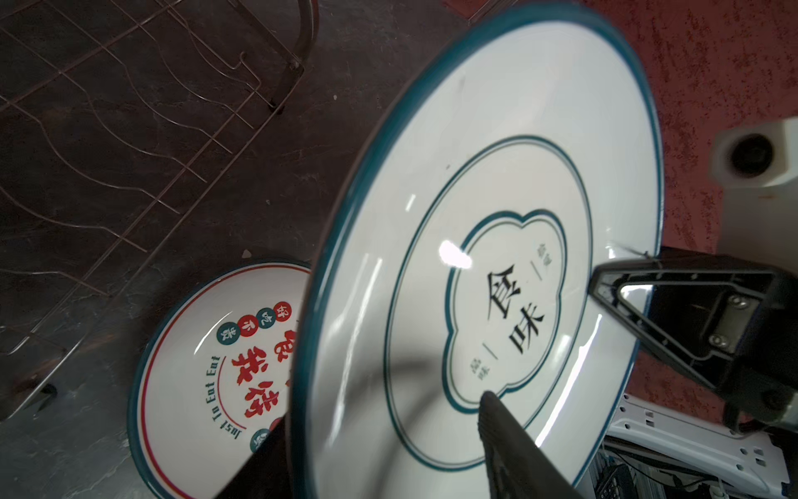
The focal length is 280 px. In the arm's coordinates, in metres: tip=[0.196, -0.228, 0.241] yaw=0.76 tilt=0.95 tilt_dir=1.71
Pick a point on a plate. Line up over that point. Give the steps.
Plate: at (209, 396)
Spot straight below the gripper: (393, 410)
Gap right in the image ≈ -0.024 m
Gap up in the image ≈ -0.025 m (measured in the arm's xy plane; from this camera angle, the point appears above the landing spot)
Image right, in the arm's axes = (cos(yaw), sin(yaw)) = (cos(0.76), sin(0.76)) = (0.725, 0.689)
Image up, in the arm's axes = (-sin(yaw), cos(yaw)) = (-0.689, 0.725)
Move = gap right · image right + gap up · image up = -0.024 · (0.725, 0.689) + (-0.025) · (-0.689, 0.725) = (0.000, -0.035) m
Goal = tip + move = (0.196, -0.228) + (0.000, -0.035) = (0.196, -0.263) m
Length of the move = √(0.000² + (-0.035)²) = 0.035 m
Lined up before the move (within 0.02 m)? 0.035 ≥ 0.02, so no
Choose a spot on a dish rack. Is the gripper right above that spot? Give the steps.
Dish rack: at (134, 109)
Spot straight below the gripper: (393, 410)
Gap right in the image ≈ -0.110 m
Gap up in the image ≈ 0.202 m
Image right, in the arm's axes = (cos(yaw), sin(yaw)) = (cos(0.76), sin(0.76)) = (0.725, 0.689)
Image up, in the arm's axes = (-sin(yaw), cos(yaw)) = (-0.689, 0.725)
Move = gap right · image right + gap up · image up = -0.110 · (0.725, 0.689) + 0.202 · (-0.689, 0.725) = (-0.219, 0.071) m
Goal = tip + move = (0.196, -0.228) + (-0.219, 0.071) = (-0.023, -0.157) m
Length of the move = √((-0.219)² + 0.071²) = 0.230 m
Lined up (within 0.02 m)? 0.230 ≥ 0.02, so no
